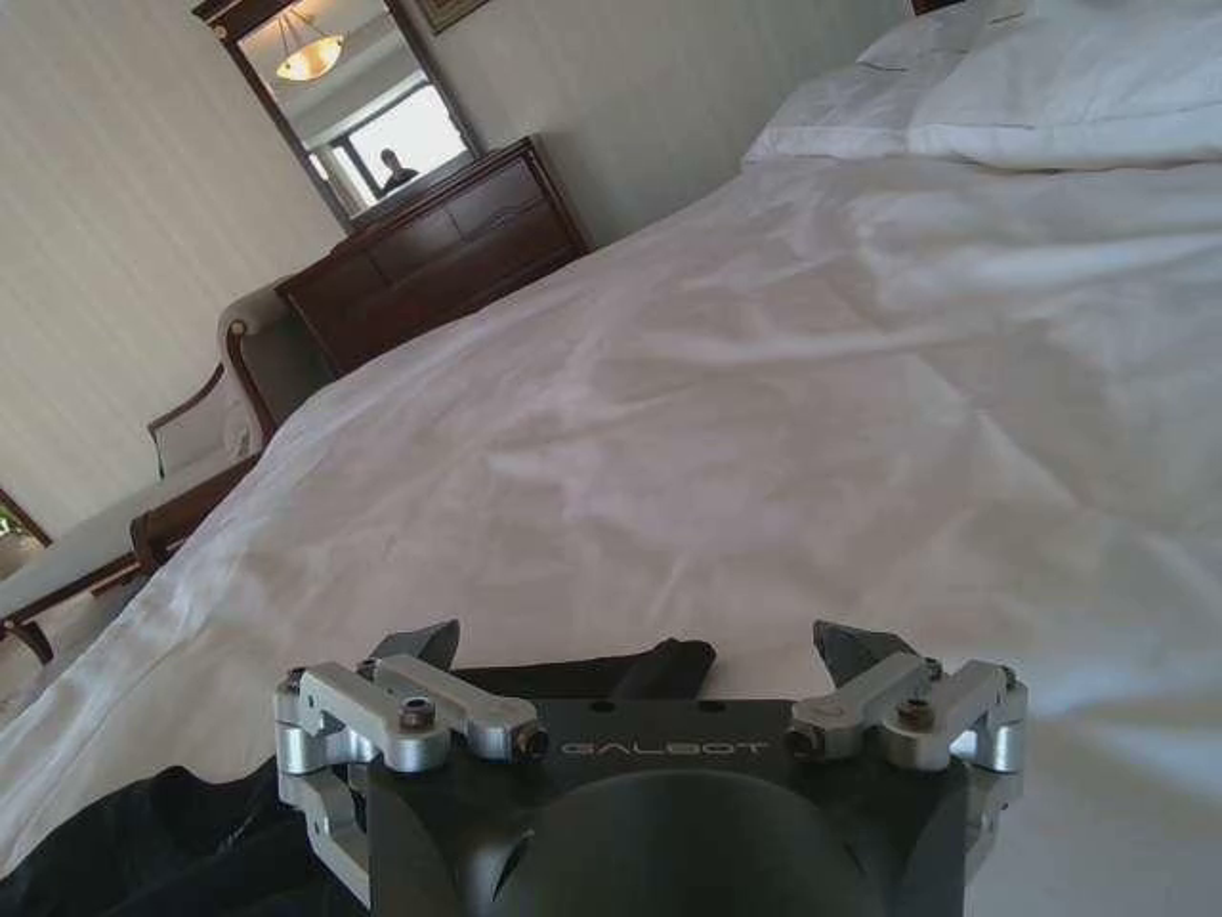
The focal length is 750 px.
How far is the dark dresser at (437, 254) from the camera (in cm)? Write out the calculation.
Physical size ≈ 114.2 cm
Edges: (305, 323), (559, 193)
Apparent size = √((559 − 305)² + (323 − 193)²) = 285 px
Distance = focal length × physical size ÷ apparent size = 750 × 114.2 ÷ 285 = 300.5 cm
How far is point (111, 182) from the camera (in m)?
3.237
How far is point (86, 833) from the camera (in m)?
0.428
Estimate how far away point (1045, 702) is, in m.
0.223
